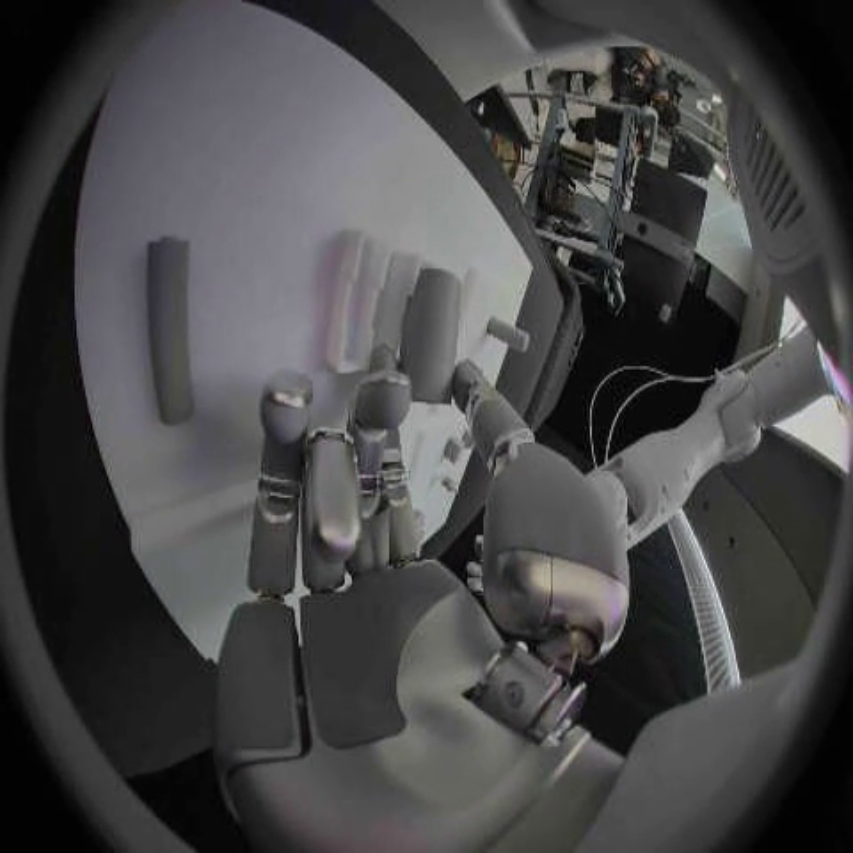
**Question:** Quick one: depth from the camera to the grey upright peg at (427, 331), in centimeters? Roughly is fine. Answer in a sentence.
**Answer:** Seen from the camera, the grey upright peg at (427, 331) lies at a depth of 12 centimeters.

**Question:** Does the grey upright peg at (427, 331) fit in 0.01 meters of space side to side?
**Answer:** no

